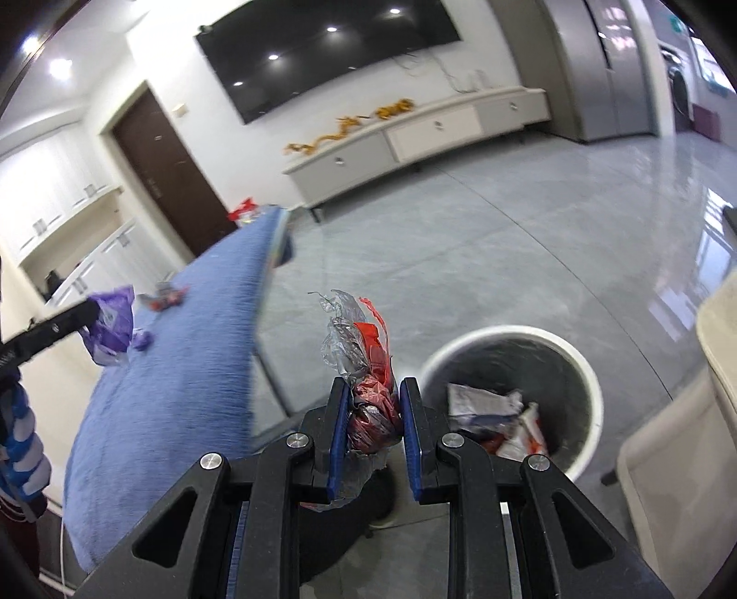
**depth from camera for point [318, 308]
I need it in millimetres. Roughly is fine. Leave out the unit.**
1051

**In this photo, does point [447, 394] lie less than 760 millimeters from the point the shot was taken from? Yes or no?**
yes

**Quick check: how far is point [465, 157] from point [484, 366] in millimetres? Roughly is fine. Leave out the unit.**
1668

**Of point [465, 157] and point [484, 366], which one is farther from the camera?**
point [465, 157]

**What's the range from the camera to point [430, 451] in millimetres? Roughly is fine. Leave out the unit.**
74

**What's the camera's distance to point [432, 226] in millimetres? Roughly is fine. Leave out the unit.**
1122

